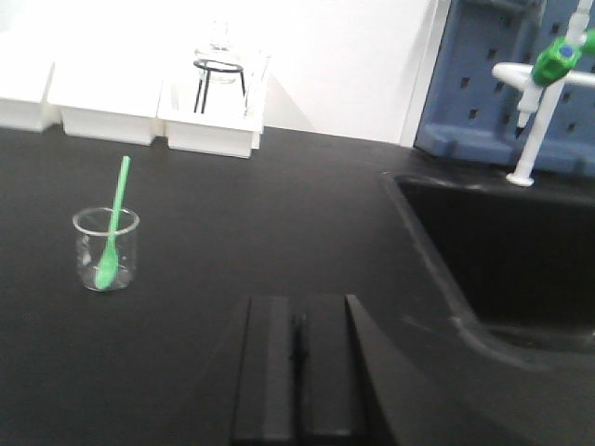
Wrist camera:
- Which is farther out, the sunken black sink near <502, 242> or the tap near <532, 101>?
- The sunken black sink is the farther one.
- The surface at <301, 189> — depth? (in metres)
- The camera is 0.633 m from the surface at <301, 189>.
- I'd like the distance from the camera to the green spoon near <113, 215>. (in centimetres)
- 39.2 cm.
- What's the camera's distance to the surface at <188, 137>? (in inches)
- Approximately 28.2 in.
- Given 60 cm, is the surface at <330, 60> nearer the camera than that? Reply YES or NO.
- NO
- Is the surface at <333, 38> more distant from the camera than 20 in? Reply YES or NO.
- YES
